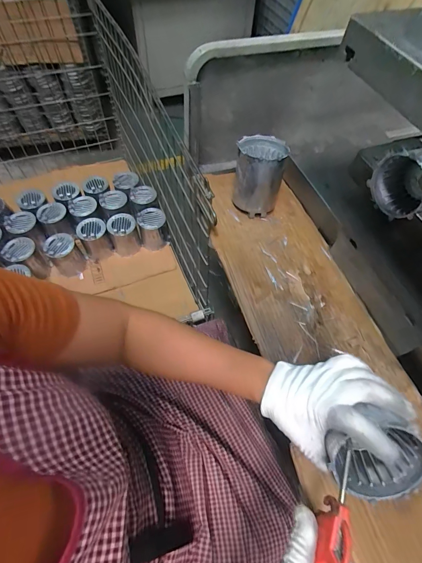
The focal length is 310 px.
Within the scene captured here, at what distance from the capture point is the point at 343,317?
0.510m

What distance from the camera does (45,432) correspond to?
9.50 inches

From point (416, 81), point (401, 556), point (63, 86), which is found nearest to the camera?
point (416, 81)

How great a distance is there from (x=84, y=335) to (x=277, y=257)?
357 millimetres

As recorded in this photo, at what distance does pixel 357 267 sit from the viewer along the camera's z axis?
50.7cm

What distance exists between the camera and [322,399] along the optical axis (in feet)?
1.067

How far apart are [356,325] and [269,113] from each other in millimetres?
458

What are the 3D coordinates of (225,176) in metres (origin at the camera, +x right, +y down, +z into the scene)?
(0.032, -0.231, 0.675)

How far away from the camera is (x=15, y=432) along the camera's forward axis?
22.3cm

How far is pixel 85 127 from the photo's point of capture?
5.442 ft

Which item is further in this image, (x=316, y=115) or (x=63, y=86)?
(x=63, y=86)

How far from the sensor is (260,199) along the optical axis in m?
0.581

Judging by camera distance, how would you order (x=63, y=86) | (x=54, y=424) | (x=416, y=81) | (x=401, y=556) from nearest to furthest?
(x=54, y=424) → (x=416, y=81) → (x=401, y=556) → (x=63, y=86)

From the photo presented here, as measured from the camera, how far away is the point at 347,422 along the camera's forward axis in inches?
11.42

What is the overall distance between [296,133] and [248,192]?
256mm

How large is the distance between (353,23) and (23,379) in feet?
1.544

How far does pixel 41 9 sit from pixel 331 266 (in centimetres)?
128.0

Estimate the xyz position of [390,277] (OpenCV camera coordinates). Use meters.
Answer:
(0.274, -0.006, 0.469)

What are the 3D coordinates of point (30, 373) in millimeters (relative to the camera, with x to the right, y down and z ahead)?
(-151, 77, 256)

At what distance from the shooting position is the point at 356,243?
49.8cm

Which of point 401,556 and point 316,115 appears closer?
point 401,556

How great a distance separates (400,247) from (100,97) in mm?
1299
